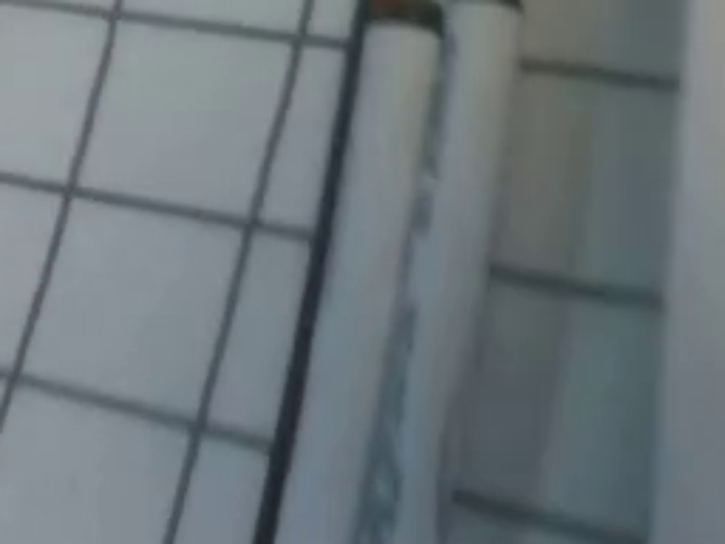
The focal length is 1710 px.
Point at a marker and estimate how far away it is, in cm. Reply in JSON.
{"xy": [457, 211], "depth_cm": 30.8}
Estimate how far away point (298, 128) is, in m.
0.35
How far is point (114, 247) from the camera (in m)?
0.36
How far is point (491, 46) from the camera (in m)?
0.32
